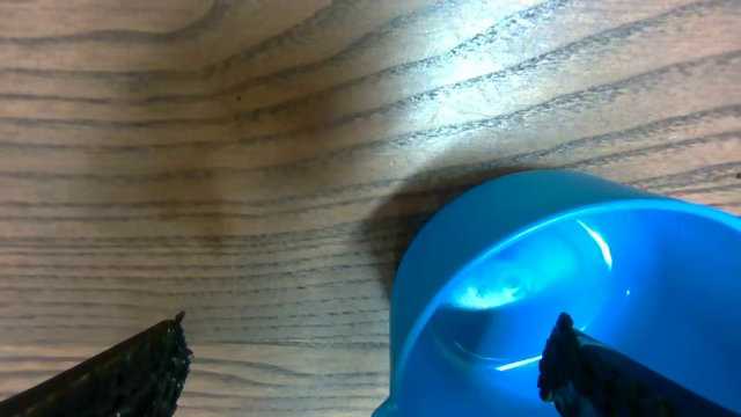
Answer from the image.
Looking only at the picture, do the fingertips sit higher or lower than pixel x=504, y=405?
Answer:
higher
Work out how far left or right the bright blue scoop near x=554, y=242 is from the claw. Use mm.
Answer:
right: 56 millimeters
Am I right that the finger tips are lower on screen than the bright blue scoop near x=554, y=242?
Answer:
yes
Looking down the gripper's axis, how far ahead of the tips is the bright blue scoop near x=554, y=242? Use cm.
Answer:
2.8 centimeters
